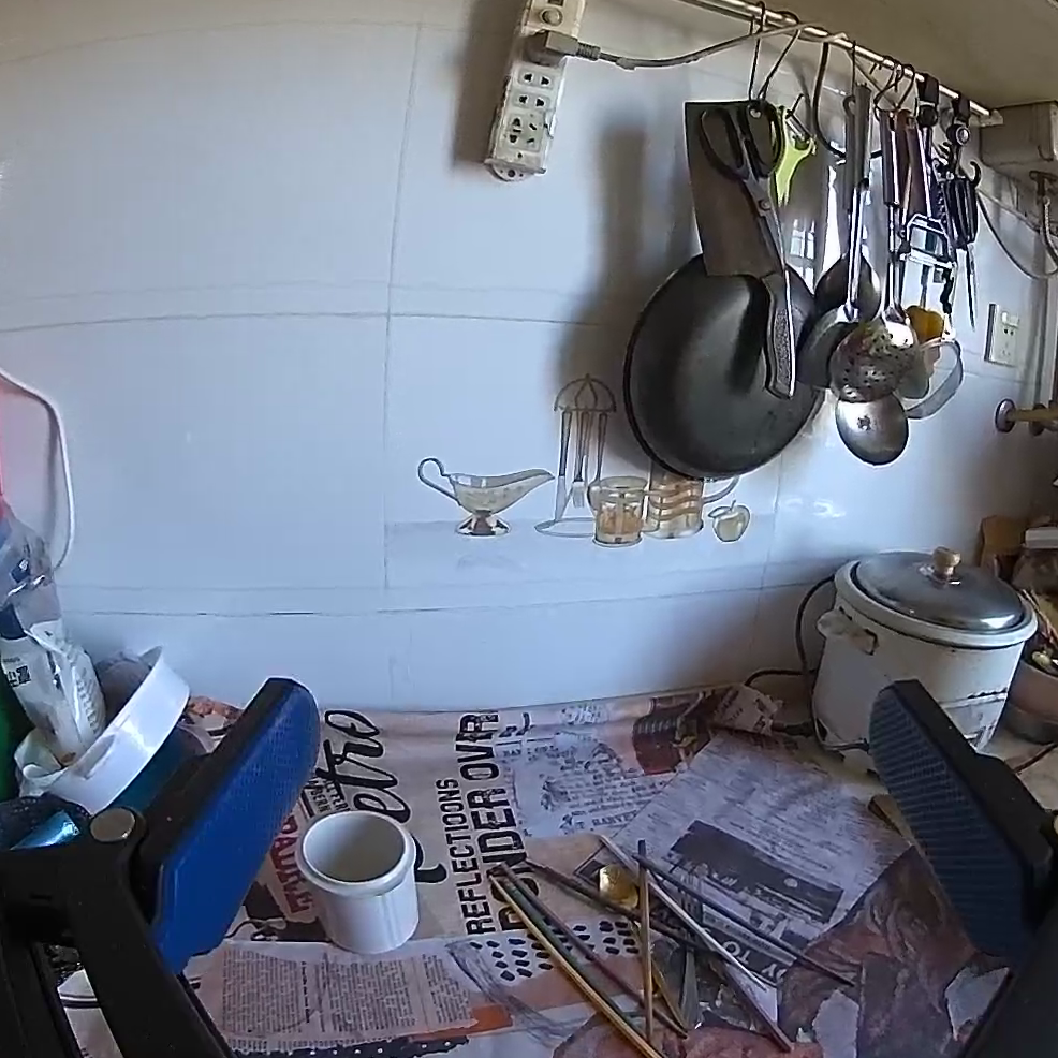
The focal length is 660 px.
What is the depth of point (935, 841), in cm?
8.3
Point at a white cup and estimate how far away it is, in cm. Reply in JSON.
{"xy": [356, 855], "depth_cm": 43.6}
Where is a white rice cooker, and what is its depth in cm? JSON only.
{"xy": [928, 618], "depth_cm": 61.4}
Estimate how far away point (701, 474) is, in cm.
66.7
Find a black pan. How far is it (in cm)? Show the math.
Pixel: (702, 409)
Edge pixels: (627, 414), (766, 341)
Apparent size = sqrt((766 - 627)^2 + (414 - 341)^2) = 157 px
Actual size ≈ 15.0 cm
Distance from the camera = focal length * actual size / apparent size = 660 * 15.0 / 157 = 63.1 cm
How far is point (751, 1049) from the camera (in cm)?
34.1
